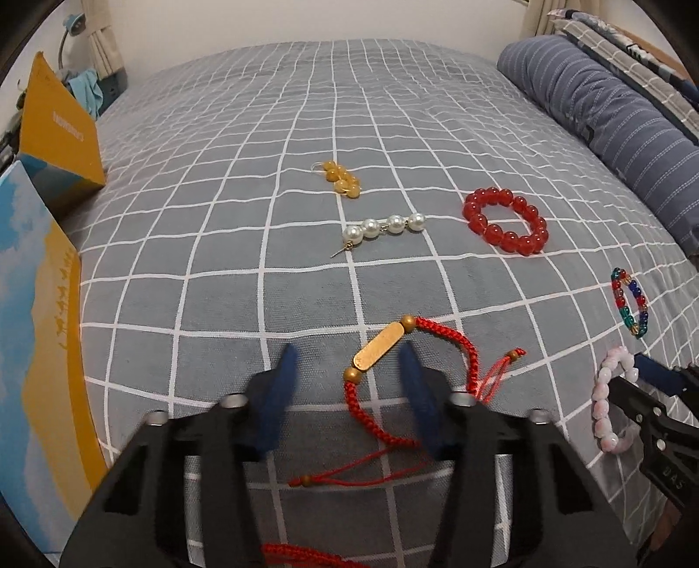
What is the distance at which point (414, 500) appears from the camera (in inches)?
3.31

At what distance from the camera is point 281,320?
0.421ft

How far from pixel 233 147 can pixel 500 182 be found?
0.28 metres

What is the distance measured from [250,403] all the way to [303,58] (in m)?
0.85

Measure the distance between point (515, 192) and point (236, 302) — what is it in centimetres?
25.0

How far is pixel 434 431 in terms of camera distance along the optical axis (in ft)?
0.23

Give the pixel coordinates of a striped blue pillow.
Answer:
[612,114]

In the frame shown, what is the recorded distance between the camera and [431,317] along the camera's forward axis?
5.07 inches

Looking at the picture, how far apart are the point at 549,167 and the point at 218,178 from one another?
40.1cm

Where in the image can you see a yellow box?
[61,127]

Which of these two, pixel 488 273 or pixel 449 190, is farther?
pixel 449 190

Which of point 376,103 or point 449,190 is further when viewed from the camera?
point 376,103

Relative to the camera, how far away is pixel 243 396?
0.255 feet

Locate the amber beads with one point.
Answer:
[343,178]

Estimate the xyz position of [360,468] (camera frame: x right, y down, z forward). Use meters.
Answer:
(0.005, 0.075, 0.093)

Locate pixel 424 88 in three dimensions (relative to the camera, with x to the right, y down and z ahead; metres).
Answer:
(0.167, -0.430, 0.449)

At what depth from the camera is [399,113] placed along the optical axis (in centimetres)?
32.1

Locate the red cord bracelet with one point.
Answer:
(380,350)

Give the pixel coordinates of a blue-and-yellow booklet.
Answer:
[39,332]

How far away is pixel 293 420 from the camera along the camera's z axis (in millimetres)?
103

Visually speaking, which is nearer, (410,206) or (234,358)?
(234,358)

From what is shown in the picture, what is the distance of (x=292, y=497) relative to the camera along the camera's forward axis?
8.5cm

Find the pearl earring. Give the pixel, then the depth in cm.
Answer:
(385,227), 16.3 cm
